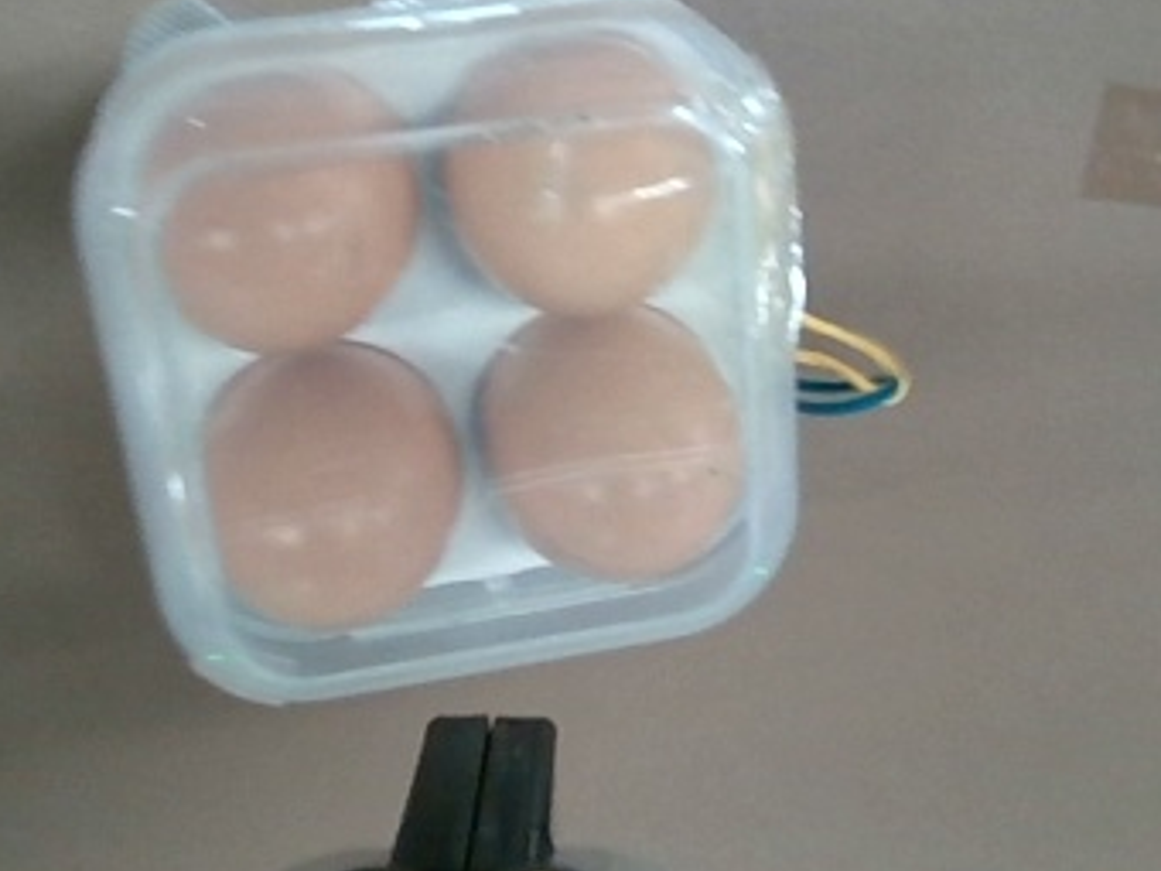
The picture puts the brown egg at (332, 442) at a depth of 0.200 metres.
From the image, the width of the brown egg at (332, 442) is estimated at 0.038 metres.
